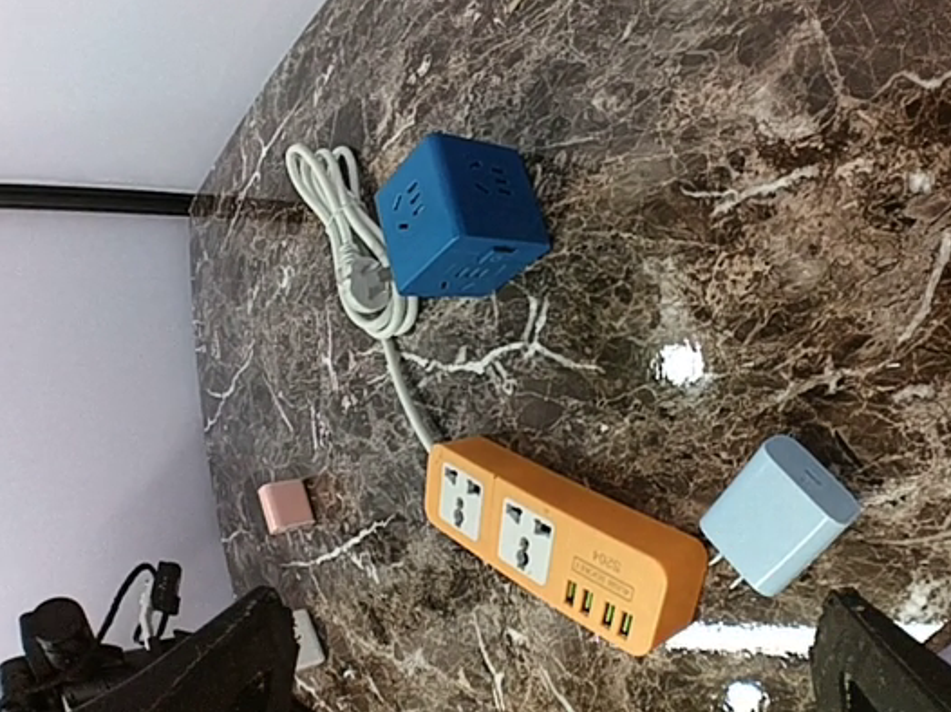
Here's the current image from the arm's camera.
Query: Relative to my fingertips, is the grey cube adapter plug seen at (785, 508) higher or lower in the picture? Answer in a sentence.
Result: The grey cube adapter plug seen at (785, 508) is higher in the picture.
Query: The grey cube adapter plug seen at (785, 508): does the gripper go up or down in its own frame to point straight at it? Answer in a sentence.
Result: Shift down.
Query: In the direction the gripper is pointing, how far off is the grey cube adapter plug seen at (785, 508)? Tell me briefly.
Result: 8.6 centimetres or so.
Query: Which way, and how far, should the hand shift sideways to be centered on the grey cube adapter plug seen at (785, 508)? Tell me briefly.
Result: Something like 7.8 centimetres to the right.
